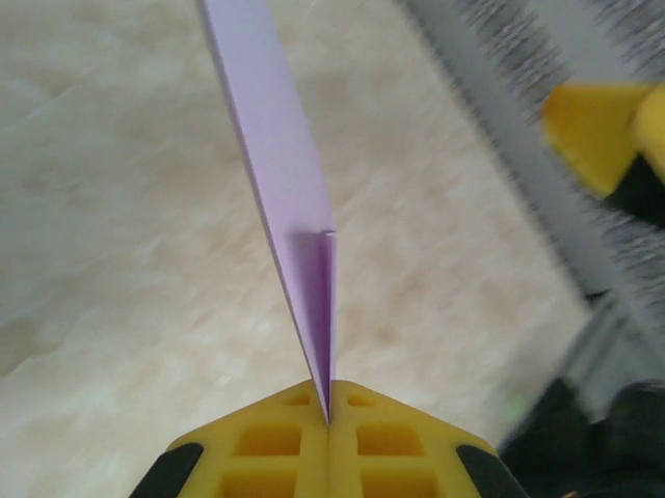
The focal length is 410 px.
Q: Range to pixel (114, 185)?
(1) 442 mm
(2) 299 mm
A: 2
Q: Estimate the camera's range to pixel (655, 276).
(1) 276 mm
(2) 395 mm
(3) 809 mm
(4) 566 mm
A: 4
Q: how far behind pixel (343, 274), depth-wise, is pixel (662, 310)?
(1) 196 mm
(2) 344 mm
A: 1
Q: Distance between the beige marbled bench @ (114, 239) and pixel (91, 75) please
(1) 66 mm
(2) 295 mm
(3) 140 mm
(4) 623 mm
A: 3
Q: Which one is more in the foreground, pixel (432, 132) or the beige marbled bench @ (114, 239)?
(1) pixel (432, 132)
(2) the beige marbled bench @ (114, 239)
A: 2
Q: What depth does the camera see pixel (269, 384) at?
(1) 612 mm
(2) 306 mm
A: 2
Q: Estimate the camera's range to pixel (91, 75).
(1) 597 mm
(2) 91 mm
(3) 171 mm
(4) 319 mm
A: 4
